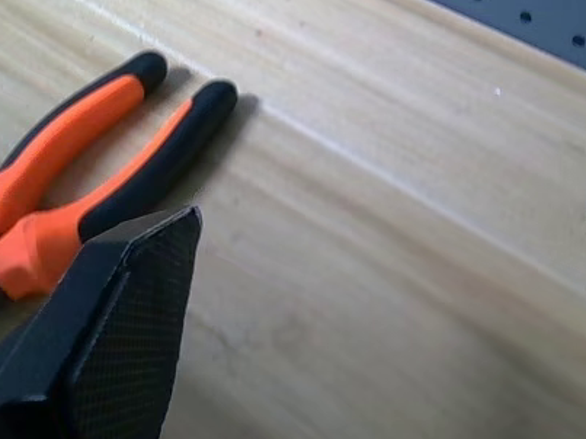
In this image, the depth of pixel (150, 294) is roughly 8.0 centimetres.
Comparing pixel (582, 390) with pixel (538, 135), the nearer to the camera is pixel (582, 390).
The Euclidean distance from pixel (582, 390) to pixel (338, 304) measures 7.3 centimetres.
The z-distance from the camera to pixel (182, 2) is 26.8 centimetres.
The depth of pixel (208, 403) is 16.3 centimetres.
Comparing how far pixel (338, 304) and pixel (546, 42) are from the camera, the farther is pixel (546, 42).
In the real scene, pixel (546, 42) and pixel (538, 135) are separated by 5.7 centimetres, point to point.
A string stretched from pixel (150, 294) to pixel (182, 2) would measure 22.1 centimetres.
